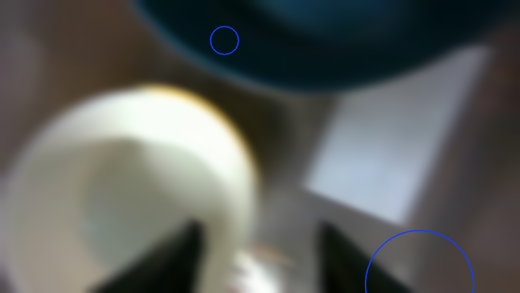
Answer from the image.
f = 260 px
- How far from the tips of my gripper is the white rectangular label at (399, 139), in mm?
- 136 mm
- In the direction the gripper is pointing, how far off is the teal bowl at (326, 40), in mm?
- 103 mm
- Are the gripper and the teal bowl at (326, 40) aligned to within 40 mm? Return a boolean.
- false
